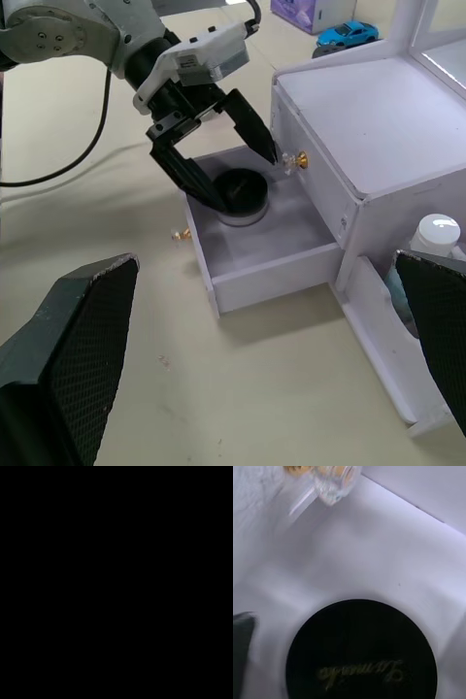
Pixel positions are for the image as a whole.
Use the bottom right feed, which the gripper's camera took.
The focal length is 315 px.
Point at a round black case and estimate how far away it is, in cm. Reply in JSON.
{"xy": [361, 675], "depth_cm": 10.6}
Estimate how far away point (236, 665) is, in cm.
8.2
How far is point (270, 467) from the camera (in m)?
0.081
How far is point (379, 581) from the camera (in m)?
0.149
